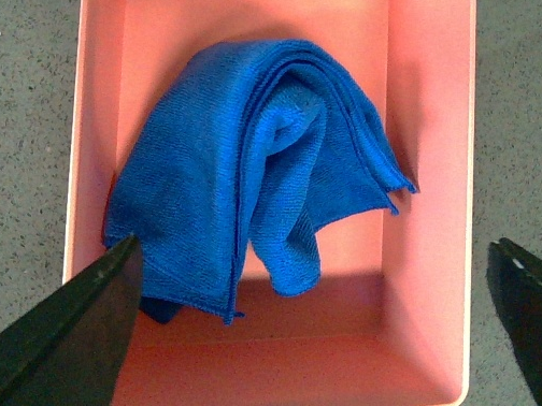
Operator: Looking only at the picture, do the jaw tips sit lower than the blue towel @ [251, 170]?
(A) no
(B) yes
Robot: B
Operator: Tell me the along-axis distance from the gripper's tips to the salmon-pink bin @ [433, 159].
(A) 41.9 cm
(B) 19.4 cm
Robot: B
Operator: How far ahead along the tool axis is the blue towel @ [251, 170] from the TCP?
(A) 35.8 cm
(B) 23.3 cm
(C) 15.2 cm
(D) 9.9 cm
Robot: C
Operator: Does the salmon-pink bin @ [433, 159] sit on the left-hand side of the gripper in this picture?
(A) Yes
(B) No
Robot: B
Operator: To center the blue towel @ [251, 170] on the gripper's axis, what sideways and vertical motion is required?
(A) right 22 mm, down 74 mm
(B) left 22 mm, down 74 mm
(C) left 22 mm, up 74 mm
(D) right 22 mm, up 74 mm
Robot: B
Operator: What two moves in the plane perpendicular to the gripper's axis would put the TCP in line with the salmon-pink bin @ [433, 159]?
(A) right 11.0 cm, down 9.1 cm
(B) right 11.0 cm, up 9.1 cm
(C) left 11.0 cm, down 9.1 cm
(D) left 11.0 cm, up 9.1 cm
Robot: A
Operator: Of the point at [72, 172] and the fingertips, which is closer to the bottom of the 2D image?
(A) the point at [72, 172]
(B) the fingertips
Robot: B
